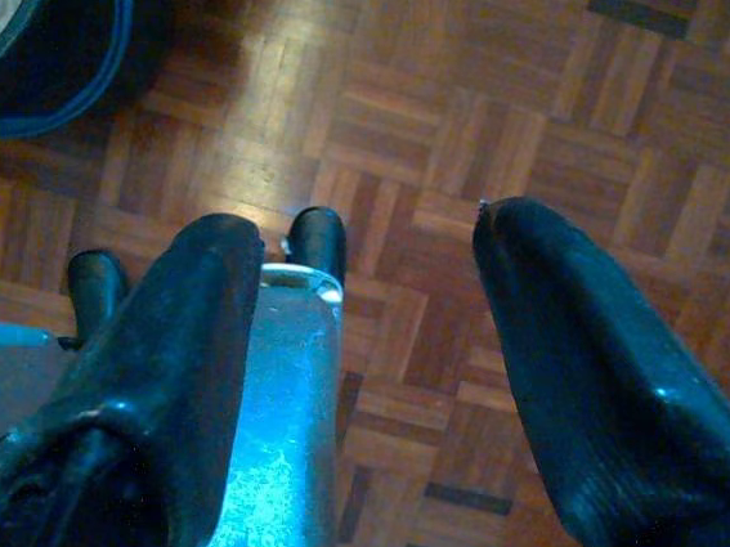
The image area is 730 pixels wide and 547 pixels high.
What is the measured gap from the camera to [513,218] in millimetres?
86

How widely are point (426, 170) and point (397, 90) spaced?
0.327ft

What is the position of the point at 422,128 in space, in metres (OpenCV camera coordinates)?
(0.068, -0.173, 0.613)

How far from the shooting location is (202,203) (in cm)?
63.7

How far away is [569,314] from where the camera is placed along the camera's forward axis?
65 millimetres

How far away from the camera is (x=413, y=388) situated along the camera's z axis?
2.253 feet

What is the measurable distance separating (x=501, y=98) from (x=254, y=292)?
582 mm

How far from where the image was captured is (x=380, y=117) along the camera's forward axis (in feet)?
2.000

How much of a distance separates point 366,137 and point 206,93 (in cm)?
19.4

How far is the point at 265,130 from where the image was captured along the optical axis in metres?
0.614

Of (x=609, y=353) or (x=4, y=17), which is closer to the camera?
(x=609, y=353)

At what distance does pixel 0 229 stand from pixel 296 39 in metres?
0.438

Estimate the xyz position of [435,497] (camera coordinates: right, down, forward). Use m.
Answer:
(0.099, 0.316, 0.734)

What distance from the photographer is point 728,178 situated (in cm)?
62.9

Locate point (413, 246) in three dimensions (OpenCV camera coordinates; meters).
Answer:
(0.060, -0.033, 0.646)

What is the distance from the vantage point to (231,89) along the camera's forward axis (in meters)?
0.600

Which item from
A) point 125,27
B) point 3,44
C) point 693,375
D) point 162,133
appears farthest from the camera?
point 162,133

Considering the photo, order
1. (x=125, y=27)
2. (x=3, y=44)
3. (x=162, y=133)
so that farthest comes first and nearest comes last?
1. (x=162, y=133)
2. (x=125, y=27)
3. (x=3, y=44)

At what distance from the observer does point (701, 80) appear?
60.1 centimetres

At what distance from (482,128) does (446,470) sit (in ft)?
1.510

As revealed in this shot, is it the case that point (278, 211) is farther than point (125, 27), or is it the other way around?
point (278, 211)

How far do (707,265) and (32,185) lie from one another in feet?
2.795

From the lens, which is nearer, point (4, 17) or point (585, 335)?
point (585, 335)
